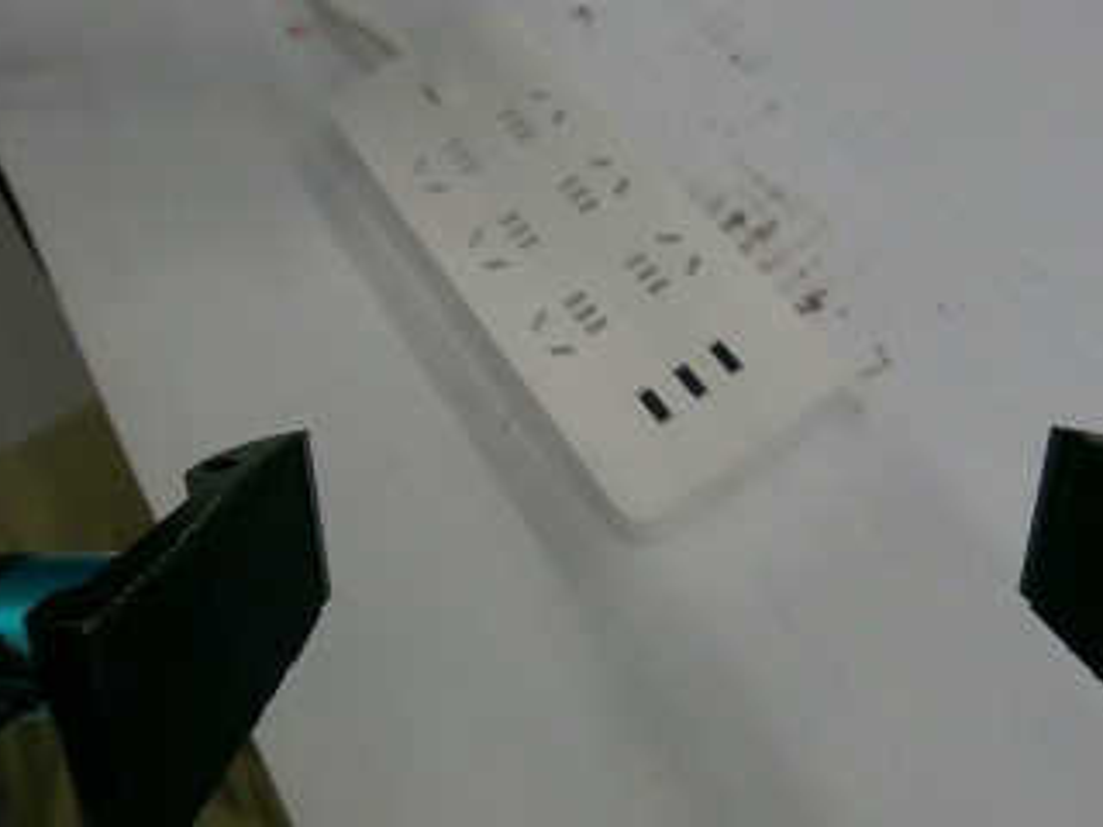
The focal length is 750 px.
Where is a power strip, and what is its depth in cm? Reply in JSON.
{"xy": [677, 370], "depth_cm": 23.9}
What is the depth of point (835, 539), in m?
0.242
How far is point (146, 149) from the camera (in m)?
0.332
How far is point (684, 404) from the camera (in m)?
0.234
